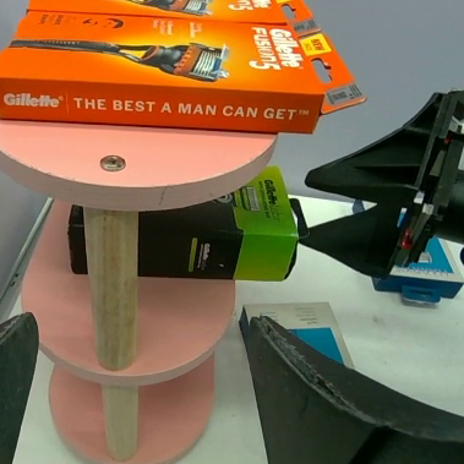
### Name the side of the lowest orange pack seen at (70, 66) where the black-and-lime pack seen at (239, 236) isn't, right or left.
Left

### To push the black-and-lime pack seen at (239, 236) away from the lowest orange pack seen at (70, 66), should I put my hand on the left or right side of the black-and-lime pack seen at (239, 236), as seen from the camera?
Left

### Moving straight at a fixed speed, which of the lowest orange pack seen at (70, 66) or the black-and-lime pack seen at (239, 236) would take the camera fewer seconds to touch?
The lowest orange pack

